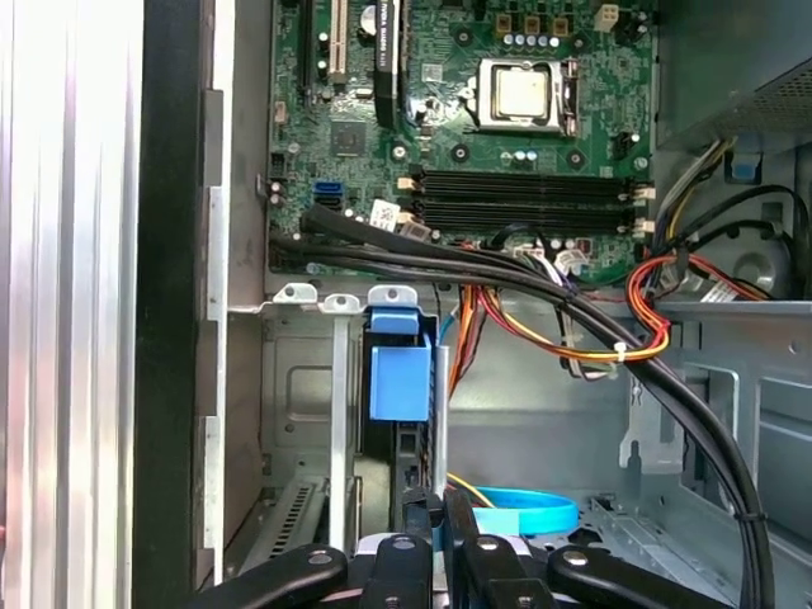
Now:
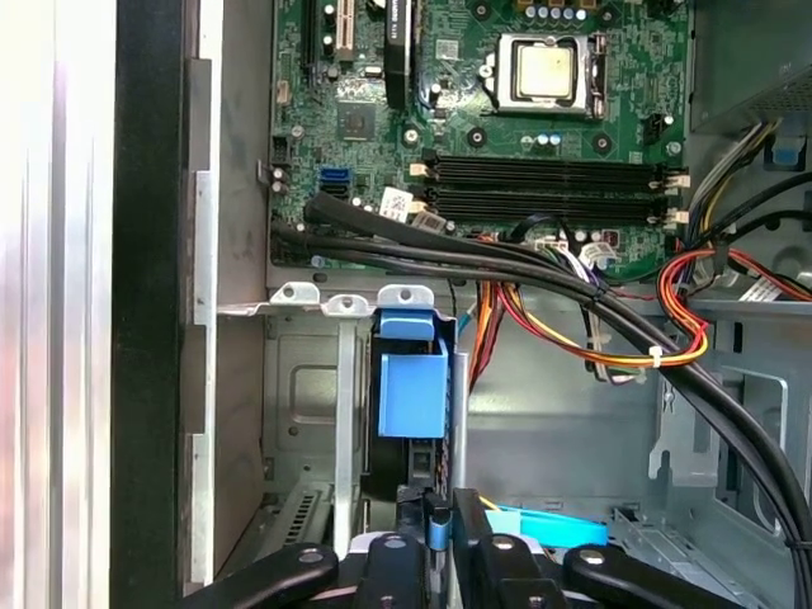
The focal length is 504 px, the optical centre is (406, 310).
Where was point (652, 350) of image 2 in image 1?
[617, 346]
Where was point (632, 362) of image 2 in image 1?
[599, 357]
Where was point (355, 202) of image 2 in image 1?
[348, 213]
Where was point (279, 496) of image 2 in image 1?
[276, 490]
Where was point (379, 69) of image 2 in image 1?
[370, 91]
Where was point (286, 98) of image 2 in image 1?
[283, 117]
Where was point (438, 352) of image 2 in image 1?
[422, 344]
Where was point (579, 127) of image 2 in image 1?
[554, 144]
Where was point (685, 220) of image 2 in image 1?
[652, 229]
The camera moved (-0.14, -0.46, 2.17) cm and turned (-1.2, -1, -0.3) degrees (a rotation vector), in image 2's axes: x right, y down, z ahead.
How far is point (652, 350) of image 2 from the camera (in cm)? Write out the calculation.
Match in image 1: (617, 346)
Lens distortion: small
With the camera's turn undone = (617, 346) rotated by (1.2, 1, 0.3) degrees = (627, 337)
Disparity in x = 627 - 652 = -25 px
Pixels from centre = 627 - 406 = 221 px
Depth = (focal length · move right - pixels from centre · move ahead) / disparity = (504 · (-0.14) - 221 · 2.17) / (-25) = (-70.56 - 479.57) / (-25) = -550.13 / (-25) = 22.0 cm
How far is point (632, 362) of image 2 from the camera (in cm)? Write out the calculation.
Match in image 1: (599, 357)
Lens distortion: small
With the camera's turn undone = (599, 357) rotated by (1.2, 1, 0.3) degrees = (609, 348)
Disparity in x = 609 - 632 = -23 px
Pixels from centre = 609 - 406 = 203 px
Depth = (focal length · move right - pixels from centre · move ahead) / disparity = (504 · (-0.14) - 203 · 2.17) / (-23) = (-70.56 - 440.51) / (-23) = -511.07 / (-23) = 22.2 cm
